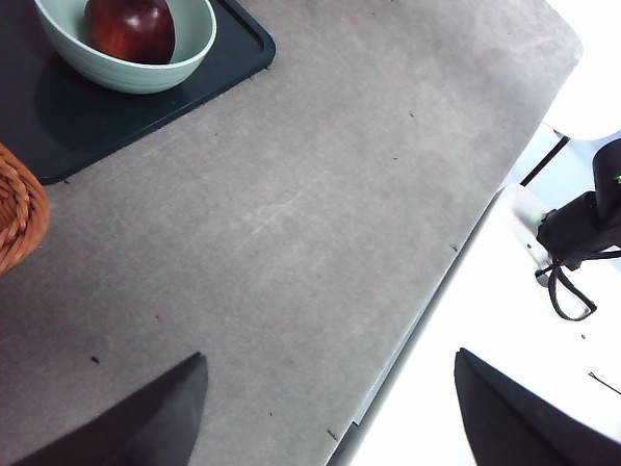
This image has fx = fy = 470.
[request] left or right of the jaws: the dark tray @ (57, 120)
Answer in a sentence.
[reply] To line up with the dark tray @ (57, 120), the gripper must shift left.
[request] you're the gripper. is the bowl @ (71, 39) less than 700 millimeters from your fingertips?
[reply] Yes.
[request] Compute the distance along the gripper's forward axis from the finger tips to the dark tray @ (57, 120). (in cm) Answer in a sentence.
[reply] The fingertips would draw level with the dark tray @ (57, 120) after a forward move of 23.7 centimeters.
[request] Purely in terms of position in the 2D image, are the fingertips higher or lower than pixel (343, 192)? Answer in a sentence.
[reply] The fingertips are lower in the 2D image.
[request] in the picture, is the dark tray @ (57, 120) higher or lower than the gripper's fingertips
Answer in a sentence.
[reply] The dark tray @ (57, 120) is higher in the picture.
